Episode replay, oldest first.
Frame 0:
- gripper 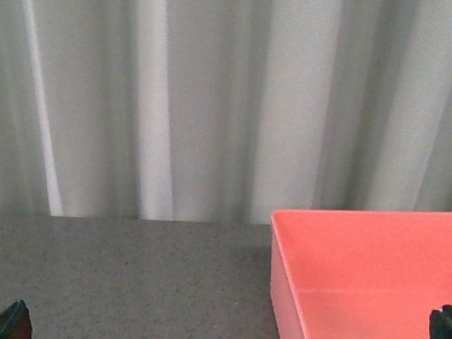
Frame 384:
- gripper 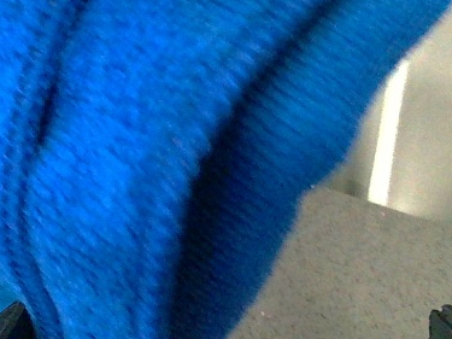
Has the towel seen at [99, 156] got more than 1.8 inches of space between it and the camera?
yep
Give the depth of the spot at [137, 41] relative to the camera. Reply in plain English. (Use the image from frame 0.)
The picture puts the spot at [137, 41] at a depth of 23.6 inches.
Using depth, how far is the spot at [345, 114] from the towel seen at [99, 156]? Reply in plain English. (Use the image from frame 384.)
The towel seen at [99, 156] lies at a distance from the spot at [345, 114] of about 1.5 inches.
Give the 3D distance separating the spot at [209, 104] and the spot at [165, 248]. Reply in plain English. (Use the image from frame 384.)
The spot at [165, 248] lies at a distance from the spot at [209, 104] of about 0.9 inches.
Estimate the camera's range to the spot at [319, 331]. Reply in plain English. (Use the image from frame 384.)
Relative to the camera, the spot at [319, 331] sits at a depth of 15.2 inches.
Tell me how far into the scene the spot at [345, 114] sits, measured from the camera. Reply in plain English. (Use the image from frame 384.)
Relative to the camera, the spot at [345, 114] sits at a depth of 3.1 inches.
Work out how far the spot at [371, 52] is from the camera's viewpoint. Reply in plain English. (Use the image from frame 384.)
From the lens, the spot at [371, 52] is about 3.1 inches away.
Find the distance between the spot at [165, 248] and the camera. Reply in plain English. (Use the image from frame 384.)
The spot at [165, 248] appears at a camera distance of 2.8 inches.
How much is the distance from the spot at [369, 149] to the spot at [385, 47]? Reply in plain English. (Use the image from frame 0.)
The real-world distance between the spot at [369, 149] and the spot at [385, 47] is approximately 5.4 inches.
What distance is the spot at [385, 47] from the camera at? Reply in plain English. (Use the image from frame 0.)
From where the picture was taken, the spot at [385, 47] is about 24.8 inches away.
